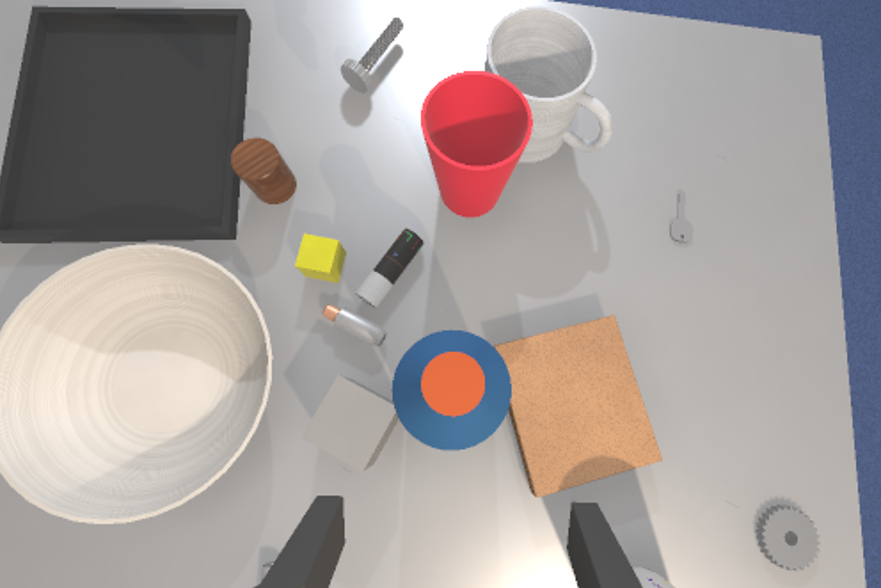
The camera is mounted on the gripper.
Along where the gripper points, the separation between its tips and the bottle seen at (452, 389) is 4 in.
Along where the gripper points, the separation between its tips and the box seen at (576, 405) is 9 in.
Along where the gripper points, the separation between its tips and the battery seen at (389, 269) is 10 in.
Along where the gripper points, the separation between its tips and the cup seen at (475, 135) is 12 in.
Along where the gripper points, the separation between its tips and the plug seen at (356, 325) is 10 in.
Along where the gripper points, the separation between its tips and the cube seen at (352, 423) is 7 in.
